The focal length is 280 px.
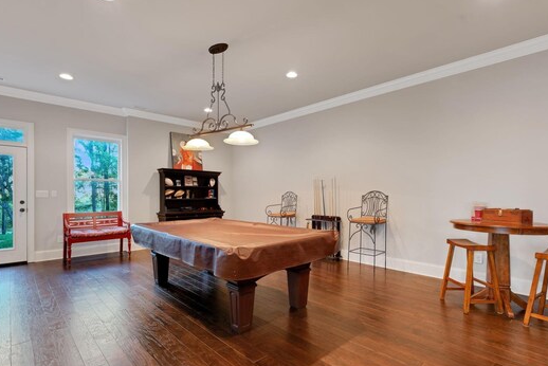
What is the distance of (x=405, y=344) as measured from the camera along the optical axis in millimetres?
2154

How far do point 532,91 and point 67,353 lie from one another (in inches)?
203

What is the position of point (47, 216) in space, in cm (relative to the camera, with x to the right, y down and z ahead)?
(-394, 59, 492)

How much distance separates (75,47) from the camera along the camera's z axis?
3.33 metres

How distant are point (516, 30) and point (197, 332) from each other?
4304mm

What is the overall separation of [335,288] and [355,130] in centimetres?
271

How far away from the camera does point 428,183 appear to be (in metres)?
4.02

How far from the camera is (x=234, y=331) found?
92.7 inches

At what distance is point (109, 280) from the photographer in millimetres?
3732

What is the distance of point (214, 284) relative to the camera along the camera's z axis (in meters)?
3.64

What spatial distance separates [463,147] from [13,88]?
22.4ft

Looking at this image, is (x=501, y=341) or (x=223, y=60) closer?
(x=501, y=341)

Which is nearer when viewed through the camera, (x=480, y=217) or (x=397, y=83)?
(x=480, y=217)

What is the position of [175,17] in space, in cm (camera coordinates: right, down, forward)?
(-94, -157, 279)

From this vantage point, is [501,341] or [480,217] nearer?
[501,341]

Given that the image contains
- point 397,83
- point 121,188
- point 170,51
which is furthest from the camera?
point 121,188

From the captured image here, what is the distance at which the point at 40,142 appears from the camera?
492cm

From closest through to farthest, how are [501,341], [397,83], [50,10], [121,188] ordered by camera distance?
1. [501,341]
2. [50,10]
3. [397,83]
4. [121,188]

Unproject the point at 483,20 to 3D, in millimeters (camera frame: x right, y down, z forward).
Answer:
(2040, -1569, 2841)

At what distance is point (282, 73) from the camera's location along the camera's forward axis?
4.09 metres

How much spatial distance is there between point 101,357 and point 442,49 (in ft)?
14.7

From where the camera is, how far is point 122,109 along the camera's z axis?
5730mm

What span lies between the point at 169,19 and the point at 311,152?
3.45 meters
